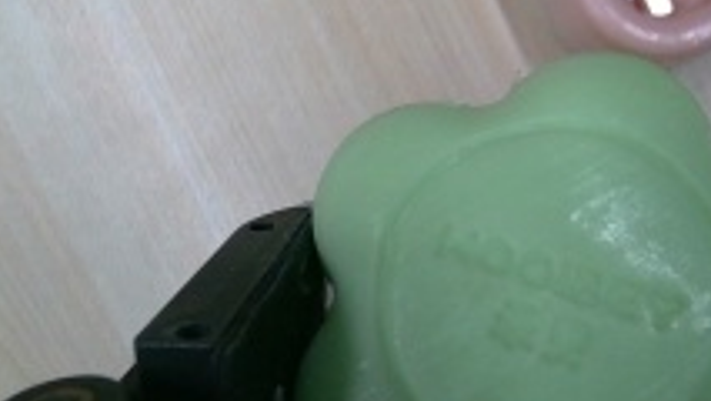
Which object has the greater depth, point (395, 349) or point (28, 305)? Of point (395, 349) and point (28, 305), the more distant from the viewpoint is point (28, 305).
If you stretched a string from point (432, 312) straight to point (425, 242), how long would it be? A string stretched from point (432, 312) to point (425, 242) would measure 0.007 meters.
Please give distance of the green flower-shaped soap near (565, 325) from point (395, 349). Taking depth into account, the green flower-shaped soap near (565, 325) and point (395, 349) are 0.016 meters apart.
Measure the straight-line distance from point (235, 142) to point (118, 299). Going straight from point (235, 142) to point (118, 299) covers 0.050 meters.
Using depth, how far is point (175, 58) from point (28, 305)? Measured in 3D, the distance from point (175, 58) to point (28, 305) is 0.074 meters.
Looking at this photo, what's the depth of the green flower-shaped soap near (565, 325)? The green flower-shaped soap near (565, 325) sits 0.061 meters from the camera.
